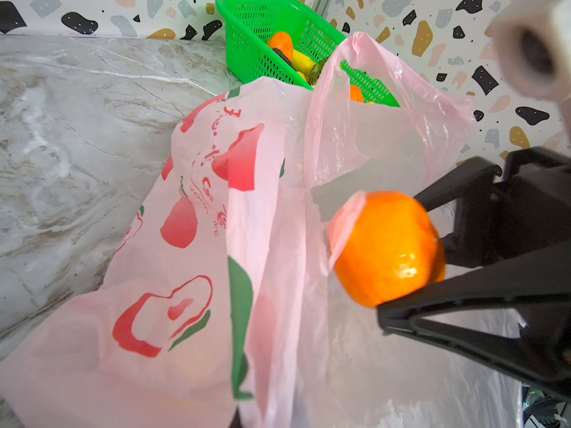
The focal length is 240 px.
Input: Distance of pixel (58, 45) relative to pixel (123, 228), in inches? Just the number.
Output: 11.8
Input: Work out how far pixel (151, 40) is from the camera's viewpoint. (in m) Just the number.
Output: 0.432
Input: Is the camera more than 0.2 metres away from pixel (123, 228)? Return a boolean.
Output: True
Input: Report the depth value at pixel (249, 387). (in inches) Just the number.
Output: 2.7
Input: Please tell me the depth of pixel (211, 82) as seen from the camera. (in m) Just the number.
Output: 0.436
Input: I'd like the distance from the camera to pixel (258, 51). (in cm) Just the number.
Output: 39.7
